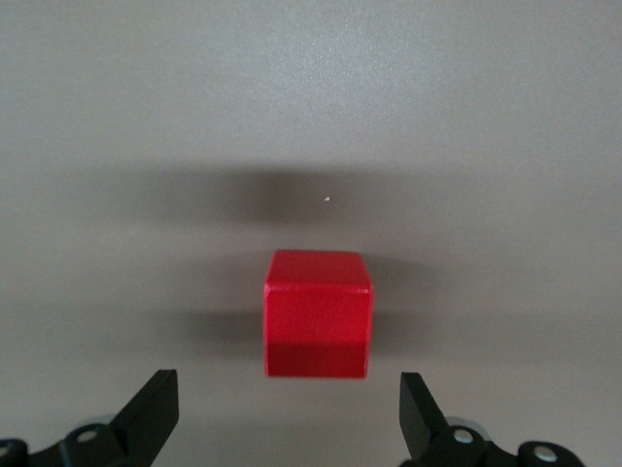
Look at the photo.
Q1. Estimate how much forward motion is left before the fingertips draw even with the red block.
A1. 0.007 m

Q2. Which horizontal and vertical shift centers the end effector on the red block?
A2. 0.012 m to the right and 0.037 m up

